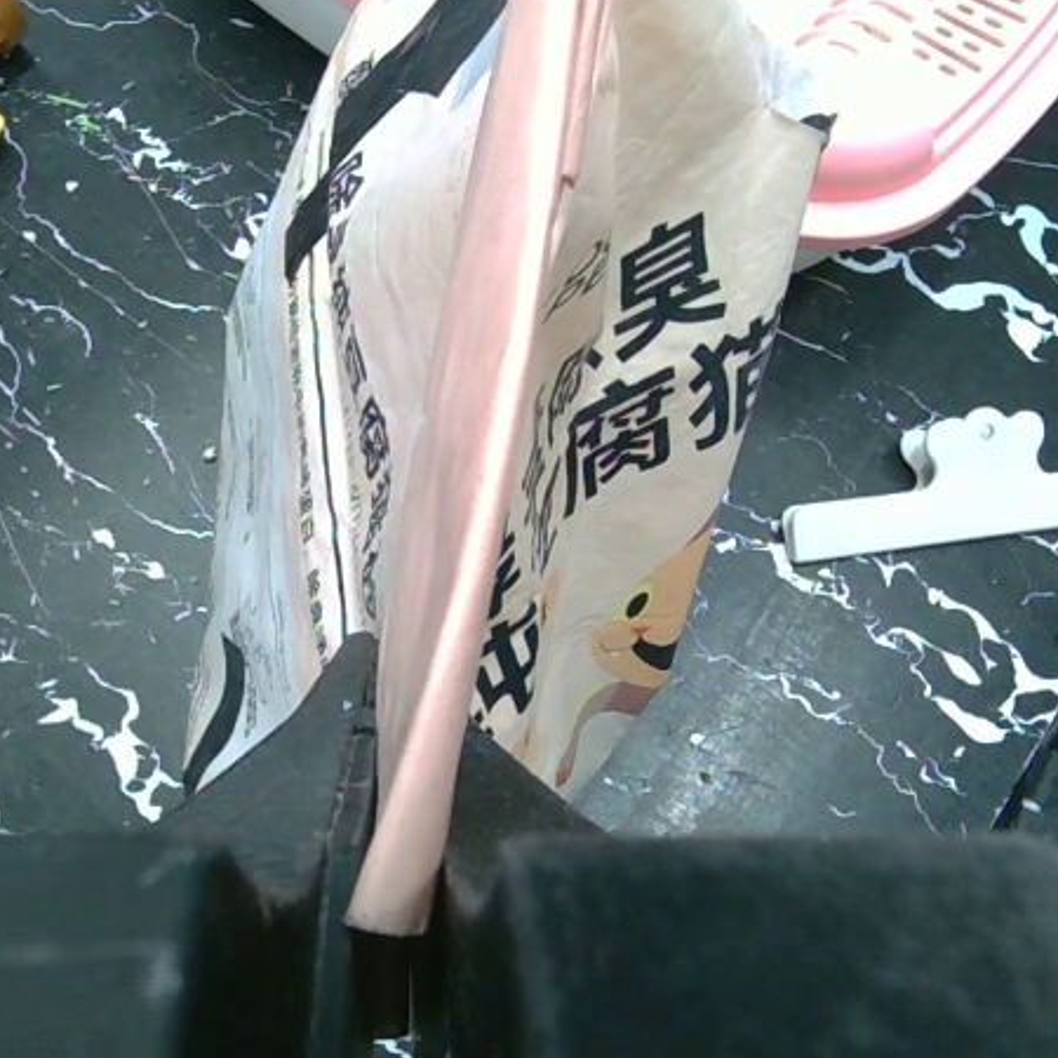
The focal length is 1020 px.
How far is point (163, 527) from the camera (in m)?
0.363
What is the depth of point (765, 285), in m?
0.184
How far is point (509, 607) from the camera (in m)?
0.167
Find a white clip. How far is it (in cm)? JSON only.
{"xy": [986, 494], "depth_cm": 36.5}
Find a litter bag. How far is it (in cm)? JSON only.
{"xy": [516, 271], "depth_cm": 9.1}
